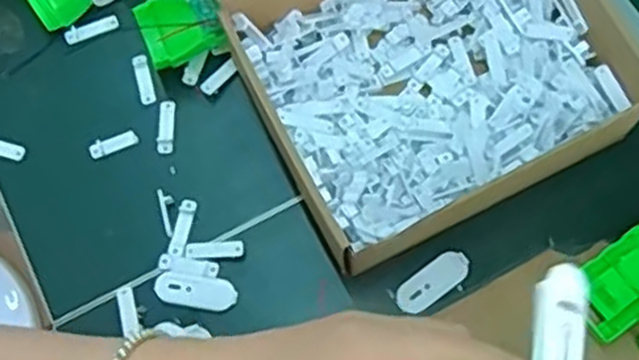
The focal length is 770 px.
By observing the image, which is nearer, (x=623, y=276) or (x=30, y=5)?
(x=623, y=276)

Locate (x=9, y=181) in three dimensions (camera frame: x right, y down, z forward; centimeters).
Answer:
(-20.3, 0.1, 51.2)

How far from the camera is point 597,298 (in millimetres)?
449

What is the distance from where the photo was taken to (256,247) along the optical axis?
1.596 ft

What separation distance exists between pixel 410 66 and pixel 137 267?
219mm

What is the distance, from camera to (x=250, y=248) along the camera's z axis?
19.12 inches

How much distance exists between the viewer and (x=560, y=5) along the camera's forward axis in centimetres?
48.5

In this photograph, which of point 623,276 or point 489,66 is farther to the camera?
point 489,66

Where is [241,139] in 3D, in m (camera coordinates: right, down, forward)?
(-0.052, -0.027, 0.516)

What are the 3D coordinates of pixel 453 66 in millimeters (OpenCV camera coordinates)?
(89, -75, 509)

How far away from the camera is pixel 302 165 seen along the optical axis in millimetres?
460

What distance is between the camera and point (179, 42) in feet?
1.663

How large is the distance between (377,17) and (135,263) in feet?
0.741

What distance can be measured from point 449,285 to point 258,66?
179mm

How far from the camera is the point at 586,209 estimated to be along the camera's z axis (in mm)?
482

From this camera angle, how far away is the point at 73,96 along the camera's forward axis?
525mm

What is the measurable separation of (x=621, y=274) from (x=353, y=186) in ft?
0.543

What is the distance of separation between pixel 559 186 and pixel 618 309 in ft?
0.280

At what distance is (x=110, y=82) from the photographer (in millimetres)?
526

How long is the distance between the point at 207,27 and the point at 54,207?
6.04 inches

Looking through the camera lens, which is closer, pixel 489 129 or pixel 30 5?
pixel 489 129
